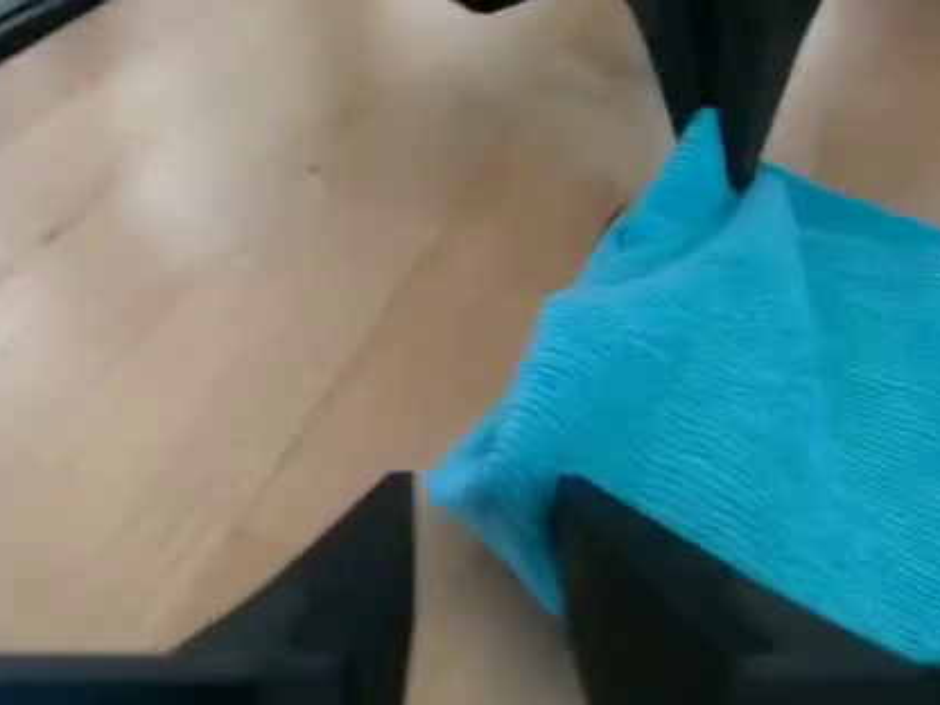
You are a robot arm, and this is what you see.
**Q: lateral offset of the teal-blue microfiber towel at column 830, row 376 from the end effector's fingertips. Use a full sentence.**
The sideways correction needed to align the end effector with the teal-blue microfiber towel at column 830, row 376 is 0.075 m right.

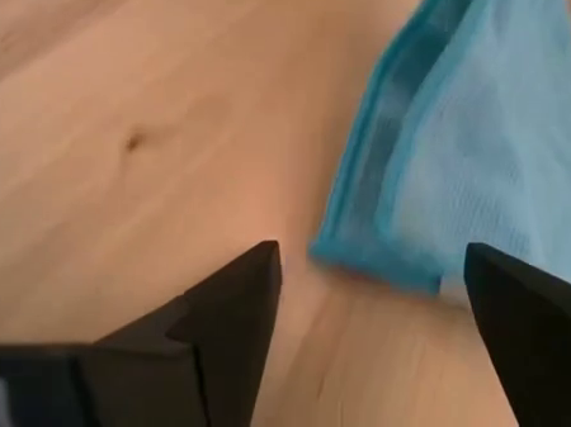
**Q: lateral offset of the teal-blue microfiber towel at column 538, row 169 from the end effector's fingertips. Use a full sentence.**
The sideways correction needed to align the end effector with the teal-blue microfiber towel at column 538, row 169 is 0.089 m right.

